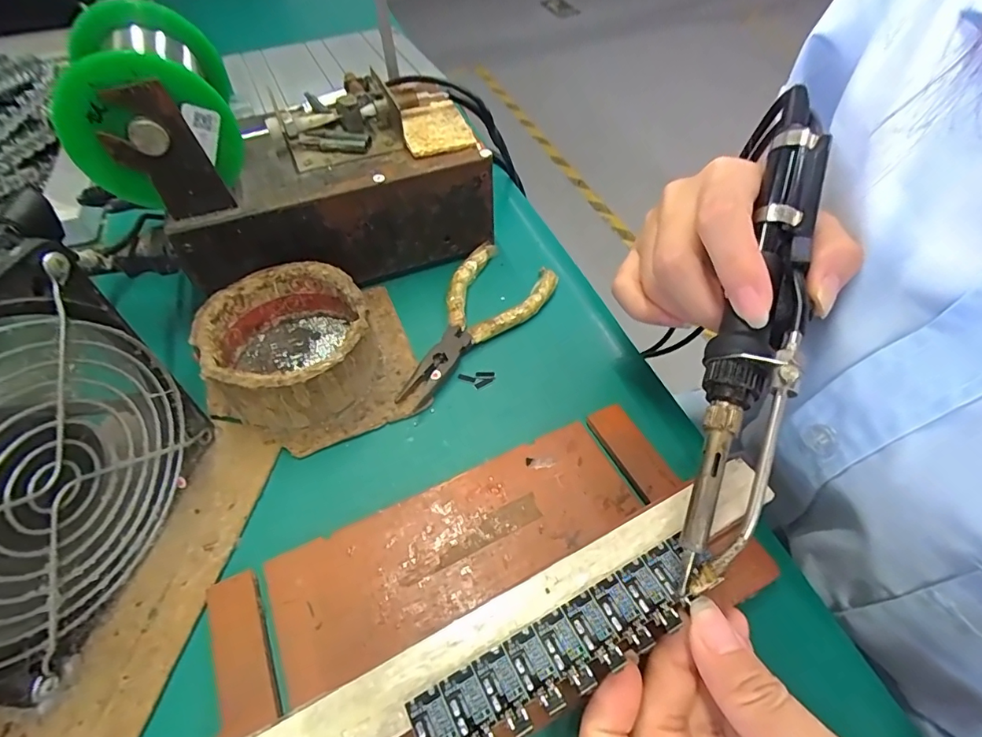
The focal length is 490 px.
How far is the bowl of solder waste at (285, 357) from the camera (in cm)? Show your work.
Edges: (190, 344), (378, 345)
Real size ≈ 9.8 cm
Size in pixels = √((378 − 190)² + (345 − 344)²) = 188 px
Distance from the camera = focal length × real size ÷ size in pixels = 490 × 9.8 ÷ 188 = 25.5 cm
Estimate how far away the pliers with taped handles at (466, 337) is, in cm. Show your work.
Edges: (552, 270), (412, 411)
Real size ≈ 11.8 cm
Size in pixels = √((552 − 412)² + (411 − 270)²) = 199 px
Distance from the camera = focal length × real size ÷ size in pixels = 490 × 11.8 ÷ 199 = 29.1 cm
